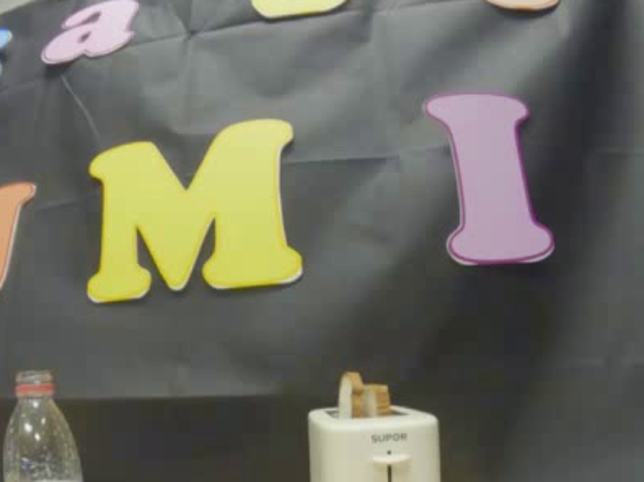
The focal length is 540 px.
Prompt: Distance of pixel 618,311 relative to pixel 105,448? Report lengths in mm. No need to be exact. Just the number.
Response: 777

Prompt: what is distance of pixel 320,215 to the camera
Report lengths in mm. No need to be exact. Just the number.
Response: 766

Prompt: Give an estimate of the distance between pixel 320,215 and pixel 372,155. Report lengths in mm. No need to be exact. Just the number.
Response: 135

